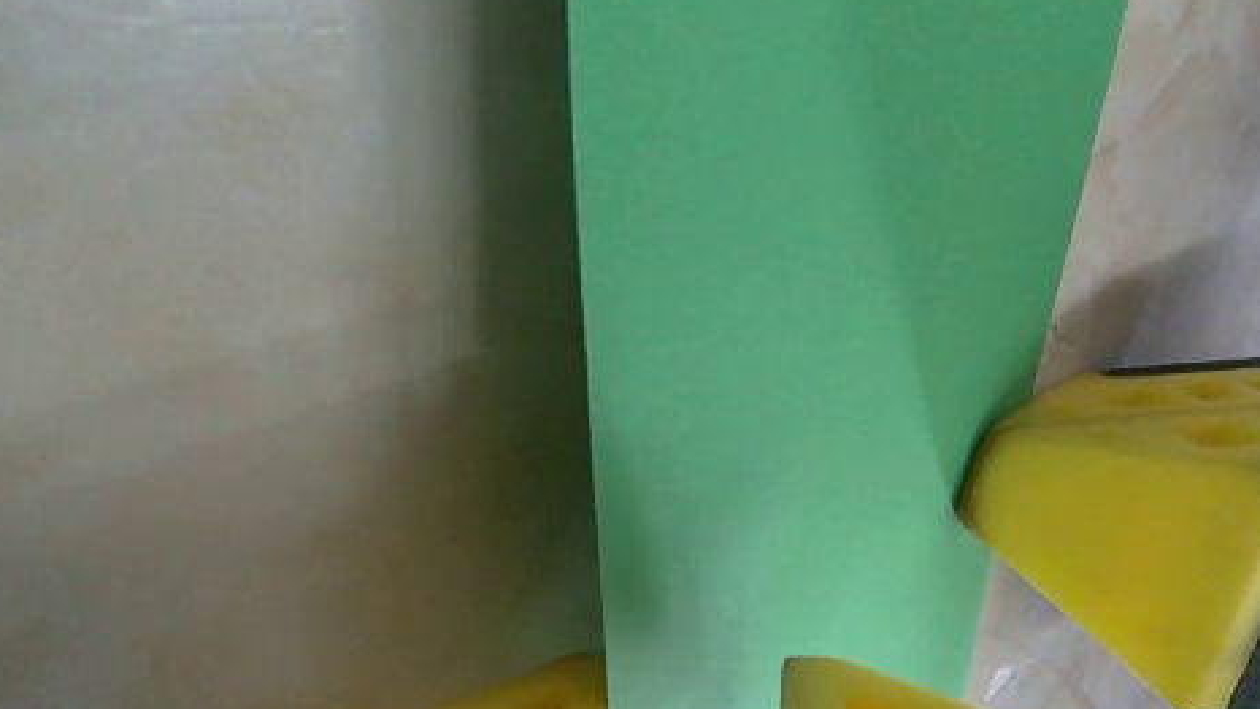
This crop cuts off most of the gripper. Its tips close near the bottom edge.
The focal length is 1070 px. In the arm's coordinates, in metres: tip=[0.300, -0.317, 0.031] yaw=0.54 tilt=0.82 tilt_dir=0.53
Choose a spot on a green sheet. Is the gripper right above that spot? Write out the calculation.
Green sheet: pixel (839, 147)
Spot straight below the gripper: (606, 632)
Offset right in the picture ≈ 0.031 m
Offset up in the picture ≈ 0.041 m
Picture right, in the arm's axes = (cos(yaw), sin(yaw)) = (cos(0.54), sin(0.54)) = (0.858, 0.514)
Picture up, in the arm's axes = (-sin(yaw), cos(yaw)) = (-0.514, 0.858)
Move = offset right × picture right + offset up × picture up = 0.031 × (0.858, 0.514) + 0.041 × (-0.514, 0.858) = (0.006, 0.051) m
Goal = tip + move = (0.300, -0.317) + (0.006, 0.051) = (0.306, -0.266) m
Distance to move = √(0.006² + 0.051²) = 0.051 m
Lined up (within 0.02 m)? 0.051 ≥ 0.02, so no
